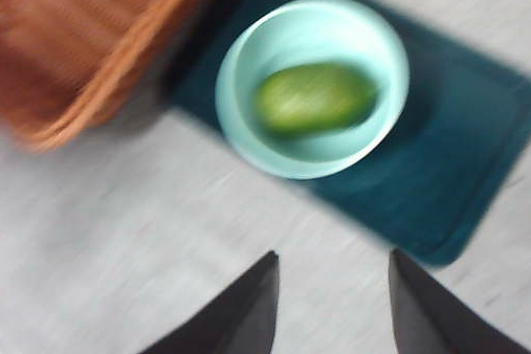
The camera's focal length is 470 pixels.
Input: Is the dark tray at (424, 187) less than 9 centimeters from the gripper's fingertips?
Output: No
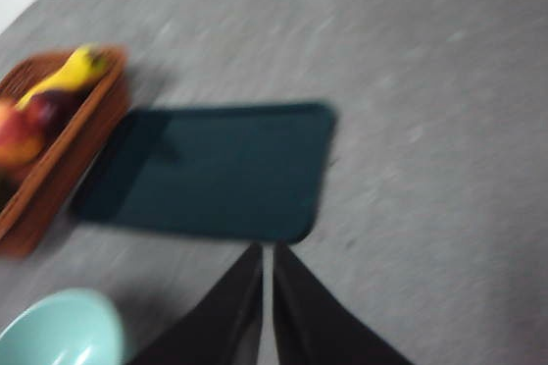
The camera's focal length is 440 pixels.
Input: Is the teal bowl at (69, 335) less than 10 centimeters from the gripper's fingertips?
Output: No
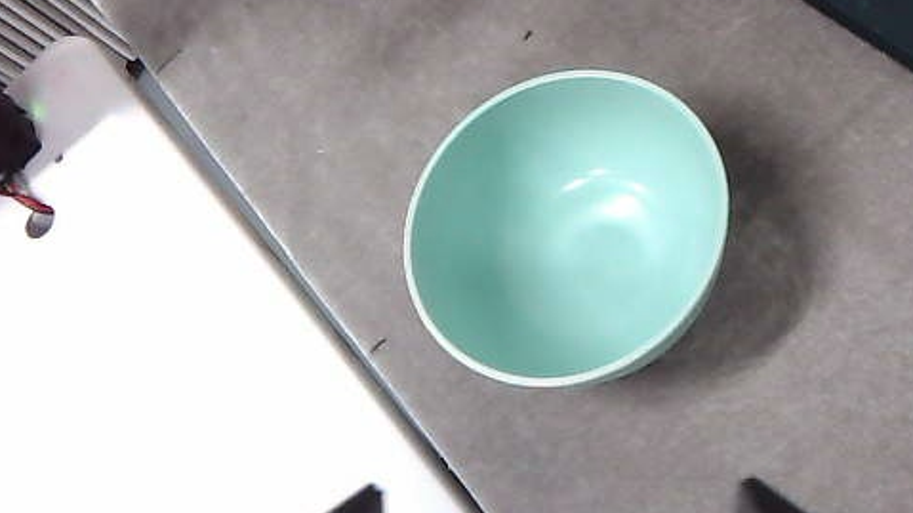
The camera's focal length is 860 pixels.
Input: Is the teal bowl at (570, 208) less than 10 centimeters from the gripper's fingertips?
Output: No
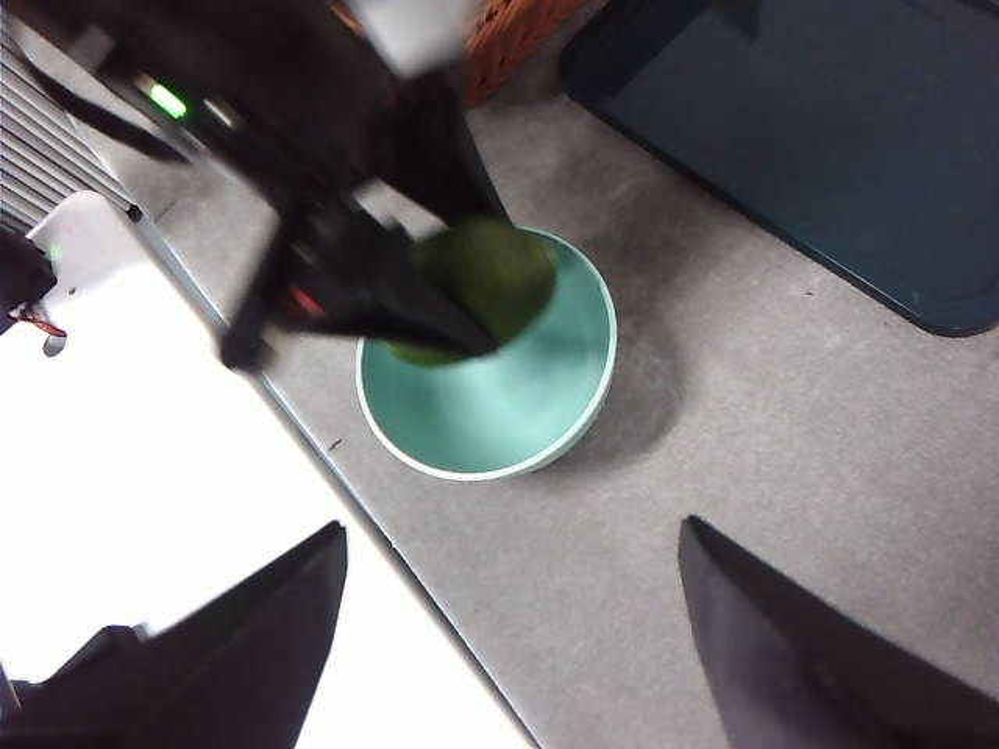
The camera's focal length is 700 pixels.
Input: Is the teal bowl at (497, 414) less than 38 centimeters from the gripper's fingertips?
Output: Yes
